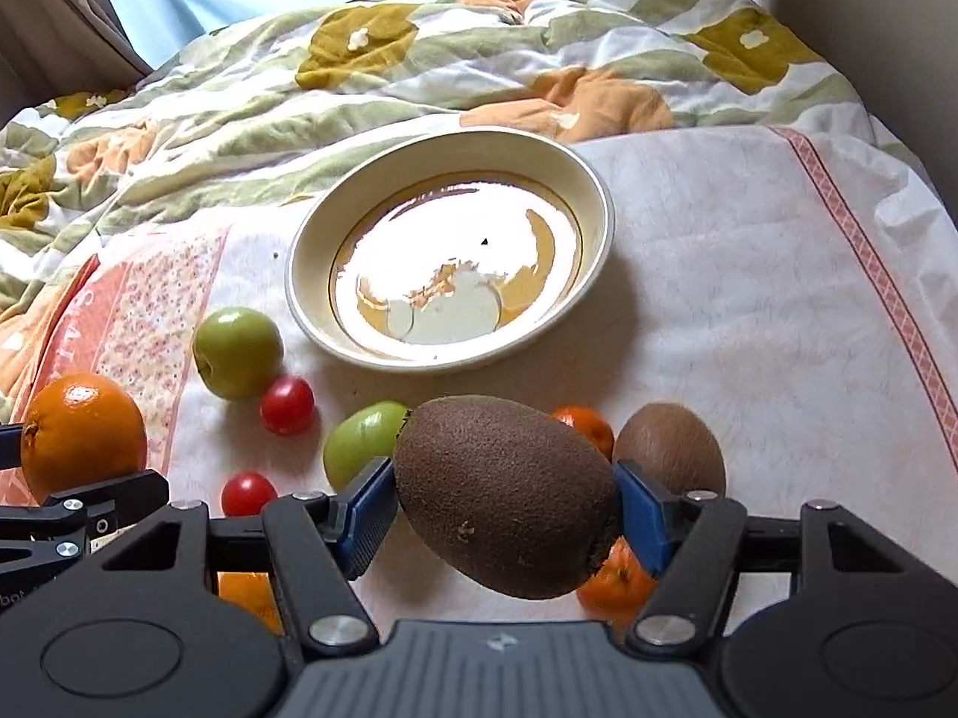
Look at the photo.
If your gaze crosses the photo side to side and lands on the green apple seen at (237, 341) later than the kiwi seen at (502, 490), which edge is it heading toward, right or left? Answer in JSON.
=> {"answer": "left"}
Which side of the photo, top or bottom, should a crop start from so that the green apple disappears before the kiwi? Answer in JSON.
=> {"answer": "top"}
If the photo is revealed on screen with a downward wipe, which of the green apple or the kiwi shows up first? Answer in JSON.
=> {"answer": "the green apple"}
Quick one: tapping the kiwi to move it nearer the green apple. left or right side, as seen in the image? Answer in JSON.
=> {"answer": "right"}
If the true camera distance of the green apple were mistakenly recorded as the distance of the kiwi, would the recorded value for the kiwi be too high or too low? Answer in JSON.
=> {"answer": "too high"}
